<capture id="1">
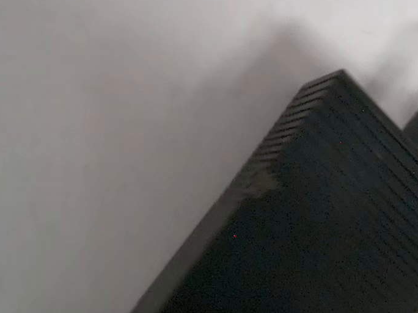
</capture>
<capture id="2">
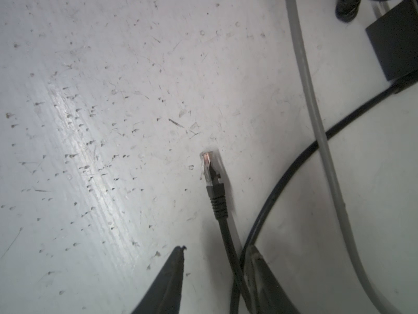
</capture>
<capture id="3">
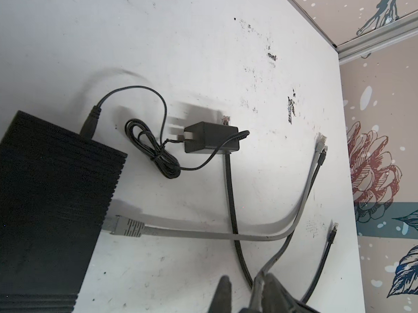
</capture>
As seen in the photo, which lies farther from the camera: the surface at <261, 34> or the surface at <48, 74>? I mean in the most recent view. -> Farther: the surface at <261, 34>
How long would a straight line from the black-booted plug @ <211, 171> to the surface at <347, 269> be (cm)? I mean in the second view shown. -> Best guess: 13.7 centimeters.
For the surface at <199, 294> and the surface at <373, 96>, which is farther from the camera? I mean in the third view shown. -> The surface at <373, 96>, it's more distant.
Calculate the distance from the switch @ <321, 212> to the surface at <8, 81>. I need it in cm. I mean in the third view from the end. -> 9.6 centimeters
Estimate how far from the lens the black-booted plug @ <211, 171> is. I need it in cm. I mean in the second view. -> Depth: 12.7 centimeters.
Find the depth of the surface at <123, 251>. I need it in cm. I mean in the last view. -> 20.5 centimeters or so.
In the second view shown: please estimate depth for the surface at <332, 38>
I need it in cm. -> Roughly 14.4 centimeters from the viewpoint.
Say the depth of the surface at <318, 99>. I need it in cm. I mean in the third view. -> 49.4 centimeters or so.
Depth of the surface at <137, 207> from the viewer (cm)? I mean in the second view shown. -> Around 12.3 centimeters.
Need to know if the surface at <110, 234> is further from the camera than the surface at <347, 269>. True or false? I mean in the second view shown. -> false
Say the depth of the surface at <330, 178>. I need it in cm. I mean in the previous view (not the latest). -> Approximately 14.1 centimeters.
